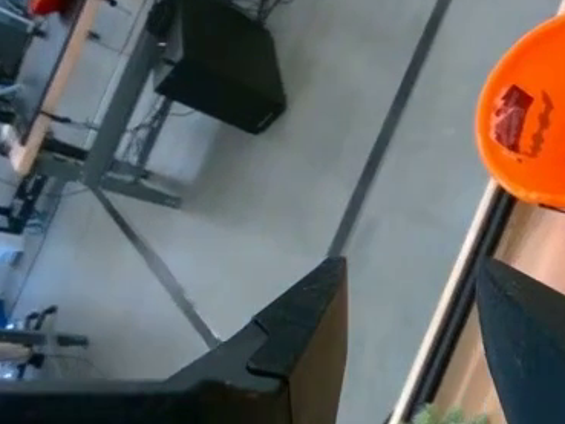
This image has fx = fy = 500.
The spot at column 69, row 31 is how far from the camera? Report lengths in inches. The depth is 98.8 inches.
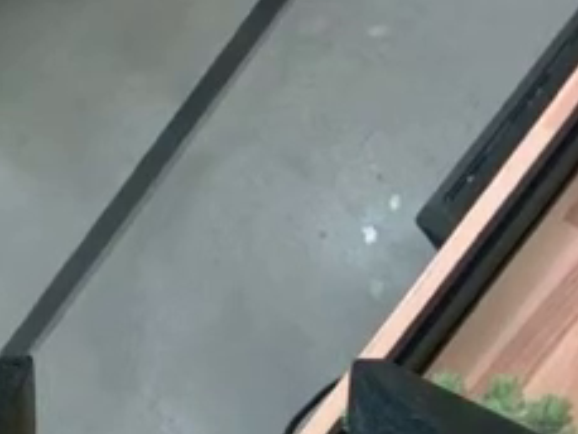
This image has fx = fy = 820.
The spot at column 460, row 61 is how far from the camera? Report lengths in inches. The depth is 63.2 inches.
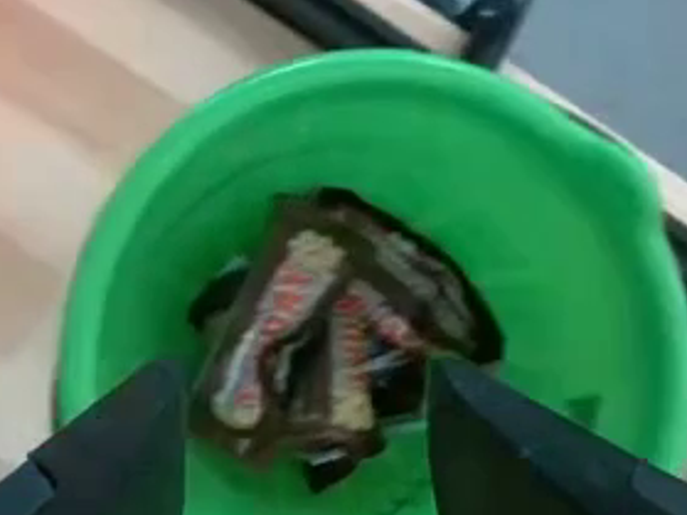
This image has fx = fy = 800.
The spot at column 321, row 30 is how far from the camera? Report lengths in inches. The depth is 13.3 inches.
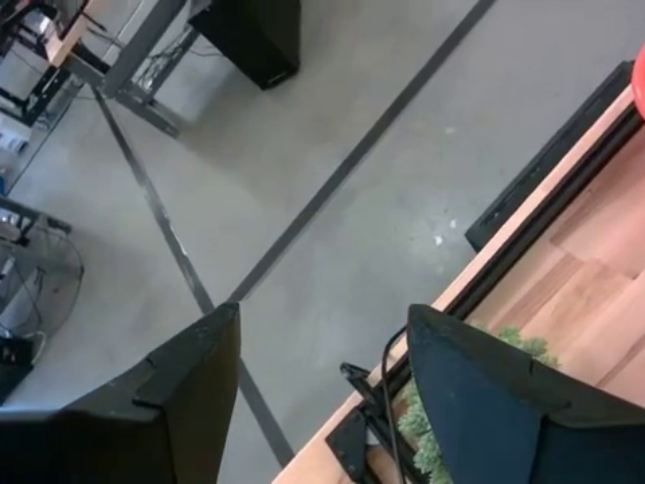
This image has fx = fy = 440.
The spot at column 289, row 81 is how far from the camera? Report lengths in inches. The depth is 92.0 inches.
